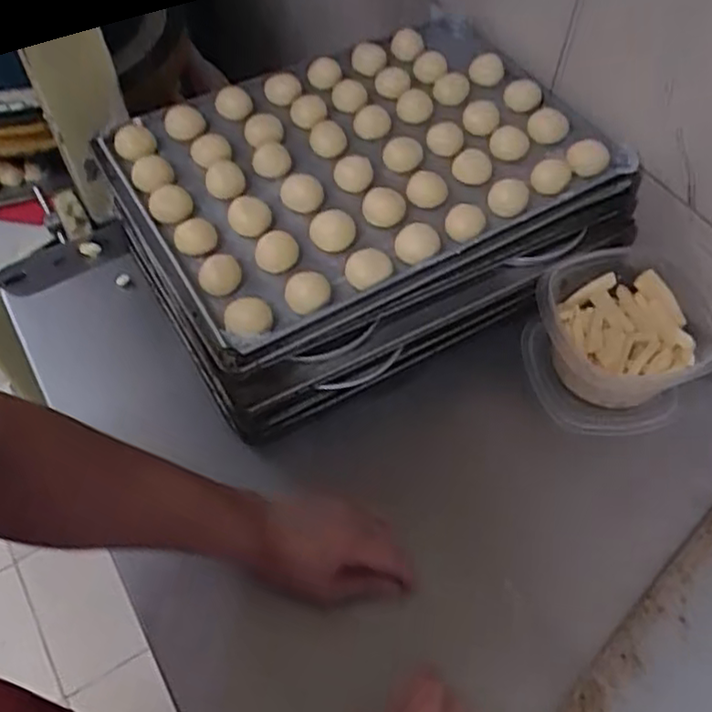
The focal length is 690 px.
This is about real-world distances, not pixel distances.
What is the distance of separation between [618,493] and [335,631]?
30.4 cm

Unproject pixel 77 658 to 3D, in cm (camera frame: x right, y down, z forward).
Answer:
(-53.5, 58.1, 133.3)

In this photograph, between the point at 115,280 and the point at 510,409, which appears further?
the point at 115,280

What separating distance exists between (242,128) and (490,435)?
0.405 metres

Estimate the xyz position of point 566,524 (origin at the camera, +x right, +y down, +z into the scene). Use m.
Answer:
(0.206, 0.165, 0.679)

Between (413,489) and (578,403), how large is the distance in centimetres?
19.3

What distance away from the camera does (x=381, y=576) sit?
574 millimetres

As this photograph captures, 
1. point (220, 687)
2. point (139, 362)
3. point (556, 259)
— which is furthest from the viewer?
point (139, 362)

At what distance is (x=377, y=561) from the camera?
22.09 inches

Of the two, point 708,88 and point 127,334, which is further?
point 127,334

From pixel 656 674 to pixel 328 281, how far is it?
422 mm

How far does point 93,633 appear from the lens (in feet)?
4.433

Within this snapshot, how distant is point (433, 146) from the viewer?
726mm

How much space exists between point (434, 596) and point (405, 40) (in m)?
0.619

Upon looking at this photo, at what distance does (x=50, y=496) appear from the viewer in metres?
0.451

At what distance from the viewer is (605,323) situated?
27.07 inches

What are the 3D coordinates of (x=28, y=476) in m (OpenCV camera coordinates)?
(-0.207, 0.076, 0.440)

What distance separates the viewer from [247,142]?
0.716 meters

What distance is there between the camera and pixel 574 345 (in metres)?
0.659

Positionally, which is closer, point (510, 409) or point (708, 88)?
point (708, 88)

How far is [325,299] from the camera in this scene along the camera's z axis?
60.1cm

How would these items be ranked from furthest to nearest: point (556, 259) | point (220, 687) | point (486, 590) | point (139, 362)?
point (139, 362) → point (556, 259) → point (486, 590) → point (220, 687)

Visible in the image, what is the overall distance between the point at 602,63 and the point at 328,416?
403 mm
